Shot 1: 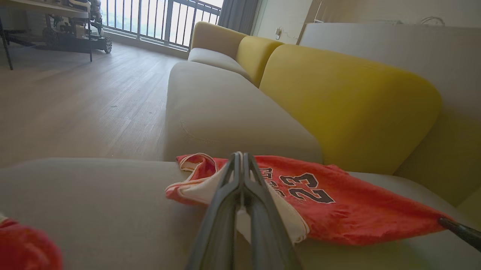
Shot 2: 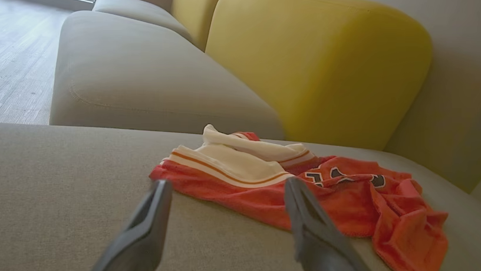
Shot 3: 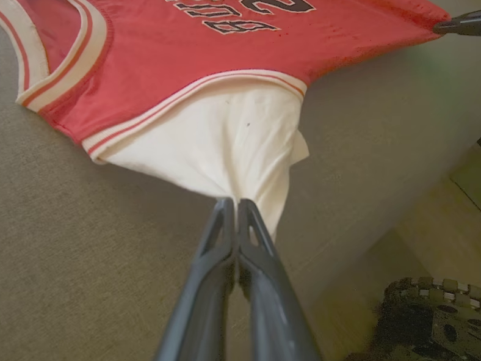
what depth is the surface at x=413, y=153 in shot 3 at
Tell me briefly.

Estimated at 0.33 metres.

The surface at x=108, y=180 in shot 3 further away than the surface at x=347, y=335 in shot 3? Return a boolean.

False

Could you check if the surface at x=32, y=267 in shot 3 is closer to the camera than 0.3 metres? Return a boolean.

True

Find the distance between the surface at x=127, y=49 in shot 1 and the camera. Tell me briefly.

Looks like 2.76 metres.

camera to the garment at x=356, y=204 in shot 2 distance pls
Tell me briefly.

Around 0.34 metres.

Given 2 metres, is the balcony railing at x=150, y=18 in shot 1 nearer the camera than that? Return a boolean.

False

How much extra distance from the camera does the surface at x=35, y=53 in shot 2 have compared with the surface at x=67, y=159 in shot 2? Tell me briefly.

Looks like 1.34 metres.

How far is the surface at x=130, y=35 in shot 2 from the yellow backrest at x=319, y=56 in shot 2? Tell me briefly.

Around 0.71 metres, point to point.

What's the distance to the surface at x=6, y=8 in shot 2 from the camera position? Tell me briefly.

2.45 metres from the camera.

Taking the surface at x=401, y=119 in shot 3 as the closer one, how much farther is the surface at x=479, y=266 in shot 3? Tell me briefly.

by 0.40 metres

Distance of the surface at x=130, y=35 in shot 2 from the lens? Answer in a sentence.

It's about 1.10 metres away.

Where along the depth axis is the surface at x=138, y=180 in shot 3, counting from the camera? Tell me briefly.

Roughly 0.20 metres from the viewpoint.

